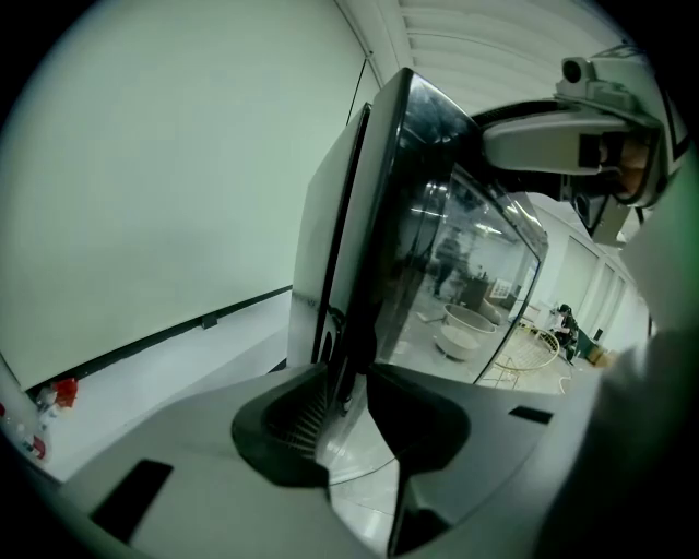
In camera coordinates, pixel (239, 308) has a depth of 87 centimetres.
Seen from the camera, pixel (296, 388) lies at a depth of 6 centimetres.
Subtracting the depth of pixel (271, 186) from that of pixel (280, 281) gives 30 centimetres.
